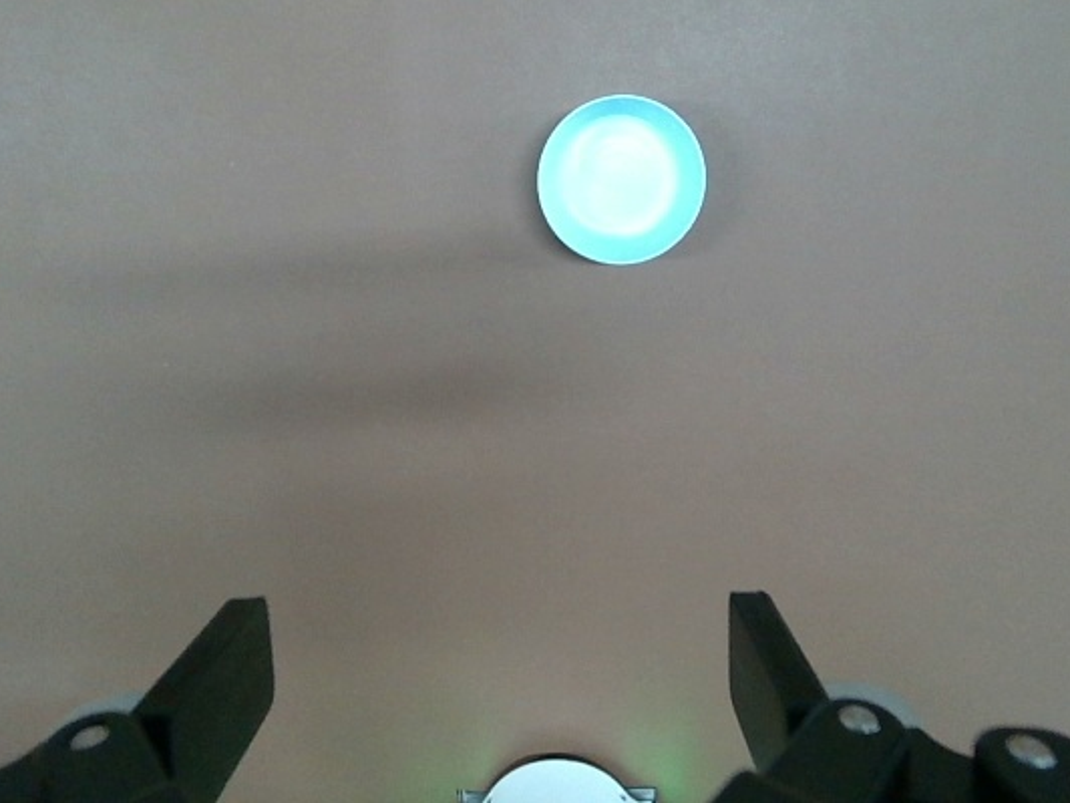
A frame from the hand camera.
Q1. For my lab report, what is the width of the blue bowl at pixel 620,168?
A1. In reality, the blue bowl at pixel 620,168 is 0.122 m wide.

